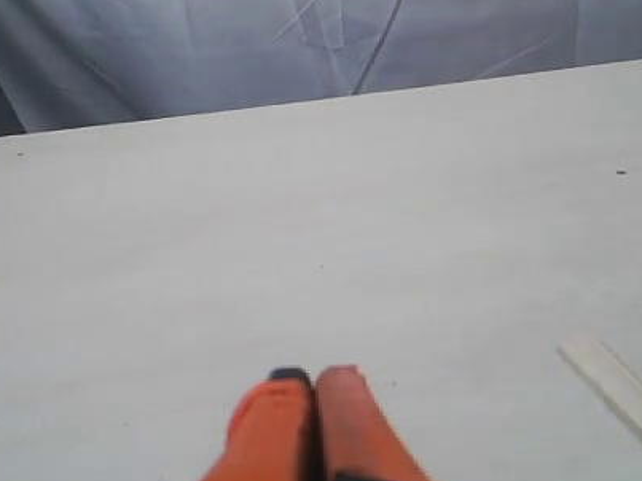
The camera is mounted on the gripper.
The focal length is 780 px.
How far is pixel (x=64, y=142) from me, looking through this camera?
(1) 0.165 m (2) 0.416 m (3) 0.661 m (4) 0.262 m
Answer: 3
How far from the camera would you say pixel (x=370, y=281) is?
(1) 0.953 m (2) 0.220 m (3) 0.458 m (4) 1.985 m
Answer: 3
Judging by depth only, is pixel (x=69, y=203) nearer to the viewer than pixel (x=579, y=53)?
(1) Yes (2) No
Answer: 1
